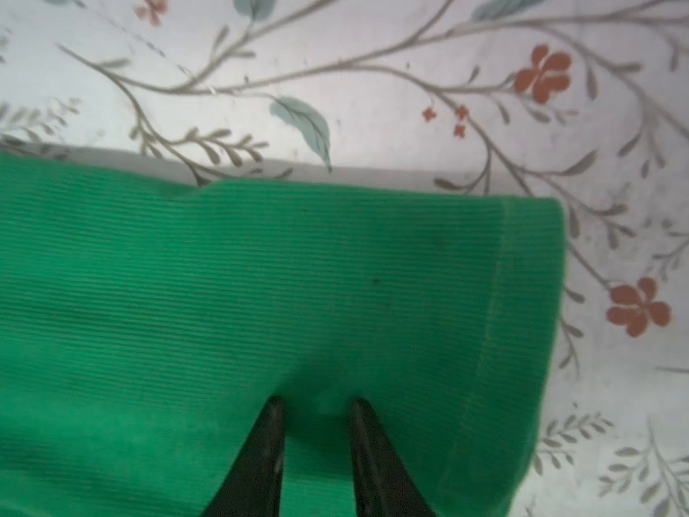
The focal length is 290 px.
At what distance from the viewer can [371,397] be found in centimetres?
9.5

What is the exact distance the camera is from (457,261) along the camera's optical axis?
93 millimetres

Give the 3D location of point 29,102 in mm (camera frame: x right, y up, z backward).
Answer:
(-112, 52, -91)

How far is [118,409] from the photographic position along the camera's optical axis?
0.092 m

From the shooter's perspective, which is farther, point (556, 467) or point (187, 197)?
point (556, 467)

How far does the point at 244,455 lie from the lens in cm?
6.8

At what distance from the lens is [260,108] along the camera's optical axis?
93 millimetres

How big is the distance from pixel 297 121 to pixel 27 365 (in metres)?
0.120

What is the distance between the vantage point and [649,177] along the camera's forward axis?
0.318 feet

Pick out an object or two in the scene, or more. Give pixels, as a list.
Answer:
- hem [502, 313]

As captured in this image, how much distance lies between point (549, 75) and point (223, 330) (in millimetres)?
125

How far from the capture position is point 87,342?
0.089m

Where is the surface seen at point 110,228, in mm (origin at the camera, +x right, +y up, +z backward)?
(-76, 9, -87)

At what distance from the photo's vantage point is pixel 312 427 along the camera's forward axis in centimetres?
9.5

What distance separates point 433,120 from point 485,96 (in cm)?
1.7

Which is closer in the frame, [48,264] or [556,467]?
[48,264]

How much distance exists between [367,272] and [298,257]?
0.022m
